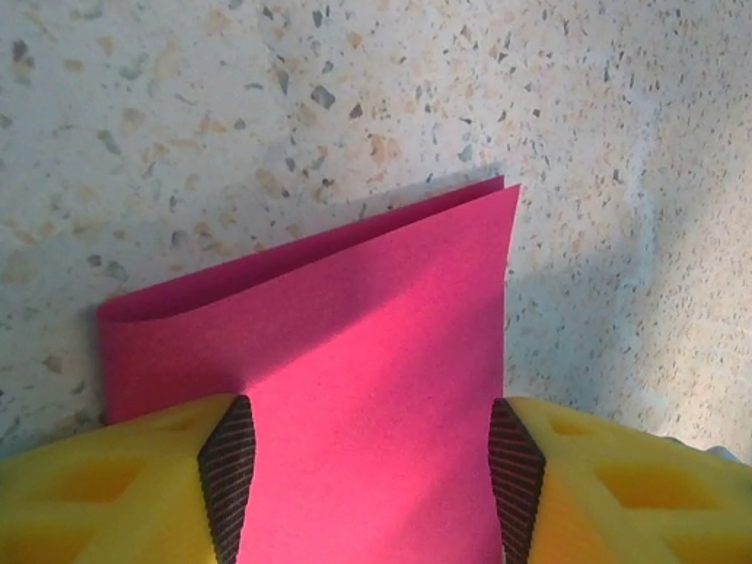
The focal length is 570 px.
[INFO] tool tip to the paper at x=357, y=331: 20 millimeters
